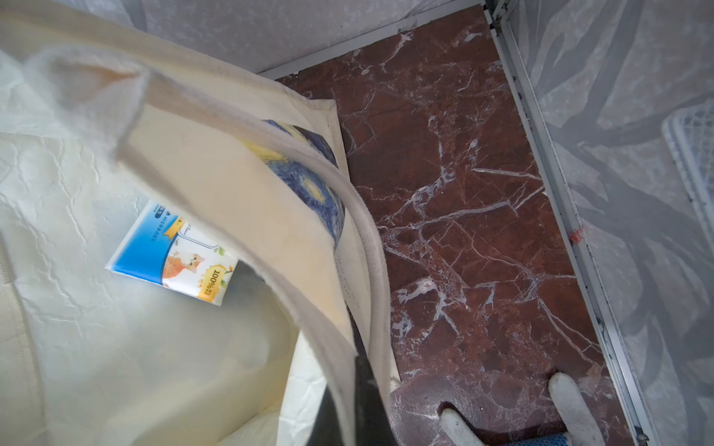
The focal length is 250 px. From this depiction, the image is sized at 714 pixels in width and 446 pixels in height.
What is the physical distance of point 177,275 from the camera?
0.220m

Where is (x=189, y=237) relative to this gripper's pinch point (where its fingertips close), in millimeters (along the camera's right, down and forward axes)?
(-145, -40, 131)

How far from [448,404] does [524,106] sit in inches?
15.08

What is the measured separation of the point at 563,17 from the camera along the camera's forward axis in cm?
30.6

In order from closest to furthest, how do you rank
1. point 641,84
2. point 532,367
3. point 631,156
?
point 641,84
point 631,156
point 532,367

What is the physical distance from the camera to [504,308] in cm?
31.6

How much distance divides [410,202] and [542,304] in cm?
20.1

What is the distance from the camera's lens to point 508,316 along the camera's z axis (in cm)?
31.4

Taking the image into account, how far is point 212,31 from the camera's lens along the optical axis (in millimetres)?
342

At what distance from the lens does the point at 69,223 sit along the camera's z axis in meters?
0.216

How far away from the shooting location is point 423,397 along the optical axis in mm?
318

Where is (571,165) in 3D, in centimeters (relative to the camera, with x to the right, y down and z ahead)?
(31.1, -7.7, 34.9)

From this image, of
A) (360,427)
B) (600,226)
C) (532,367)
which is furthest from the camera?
(600,226)

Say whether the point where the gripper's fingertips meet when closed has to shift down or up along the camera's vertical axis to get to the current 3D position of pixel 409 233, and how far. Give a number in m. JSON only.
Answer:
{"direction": "up", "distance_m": 0.040}

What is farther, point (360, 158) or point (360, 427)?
point (360, 158)

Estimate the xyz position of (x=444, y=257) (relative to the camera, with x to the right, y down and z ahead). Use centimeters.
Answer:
(12.6, 4.0, 33.0)

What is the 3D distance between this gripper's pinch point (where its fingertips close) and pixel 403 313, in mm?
252

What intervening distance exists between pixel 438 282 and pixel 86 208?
0.375 meters

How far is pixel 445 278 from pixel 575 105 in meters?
0.264

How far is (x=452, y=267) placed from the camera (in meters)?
0.328

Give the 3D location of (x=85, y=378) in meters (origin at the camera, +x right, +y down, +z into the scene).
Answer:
(-0.228, 0.124, 0.215)

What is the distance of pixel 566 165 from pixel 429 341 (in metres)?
0.303

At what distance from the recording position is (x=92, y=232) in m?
0.224

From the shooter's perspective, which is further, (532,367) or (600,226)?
(600,226)

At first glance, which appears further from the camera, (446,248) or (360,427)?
(446,248)

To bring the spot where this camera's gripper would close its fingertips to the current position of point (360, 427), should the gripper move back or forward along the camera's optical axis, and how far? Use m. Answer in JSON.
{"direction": "back", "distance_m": 0.032}

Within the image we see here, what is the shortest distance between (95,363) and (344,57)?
43.8 centimetres
